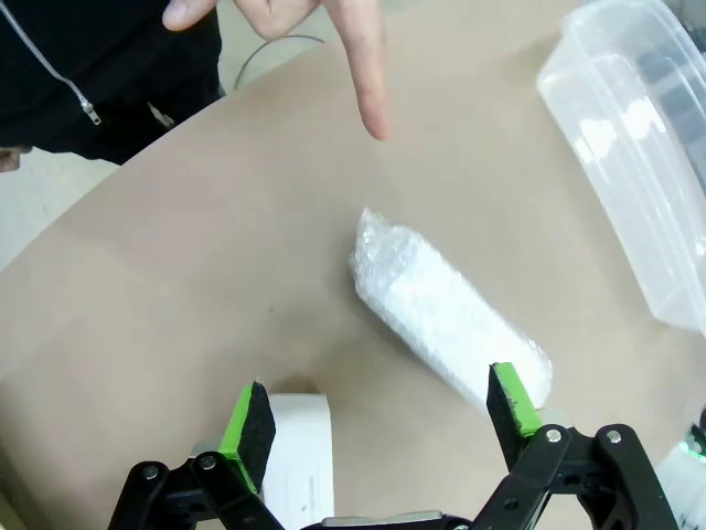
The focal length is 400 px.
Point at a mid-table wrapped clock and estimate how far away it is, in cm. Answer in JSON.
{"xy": [448, 315], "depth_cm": 24.4}
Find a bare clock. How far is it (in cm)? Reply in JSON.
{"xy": [297, 458], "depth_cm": 23.8}
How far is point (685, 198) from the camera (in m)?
0.36
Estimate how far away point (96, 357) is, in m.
0.29
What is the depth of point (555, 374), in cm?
33.1
